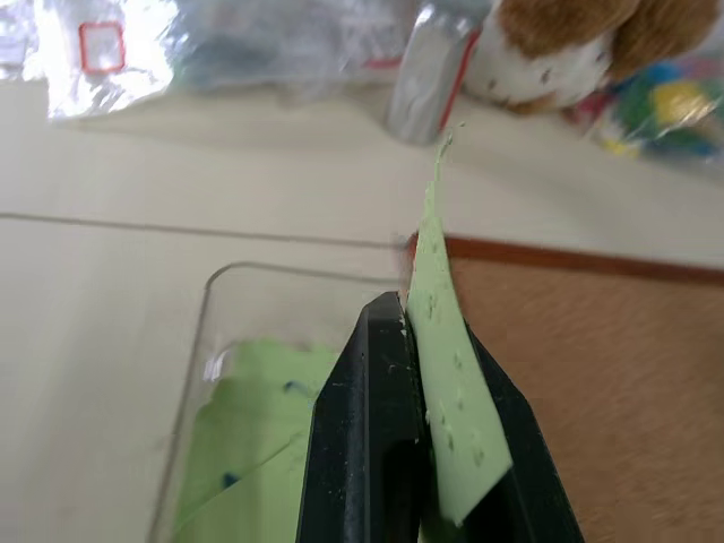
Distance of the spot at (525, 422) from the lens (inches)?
Roughly 2.5 inches from the viewpoint.
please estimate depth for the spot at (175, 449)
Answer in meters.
Around 0.175 meters.
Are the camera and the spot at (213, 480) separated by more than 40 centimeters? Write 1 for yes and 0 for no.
0
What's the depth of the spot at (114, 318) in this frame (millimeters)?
It's roughly 215 millimeters from the lens.
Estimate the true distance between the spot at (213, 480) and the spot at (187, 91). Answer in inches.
Just about 10.5 inches.
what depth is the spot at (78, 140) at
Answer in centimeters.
29.2 centimeters, roughly.
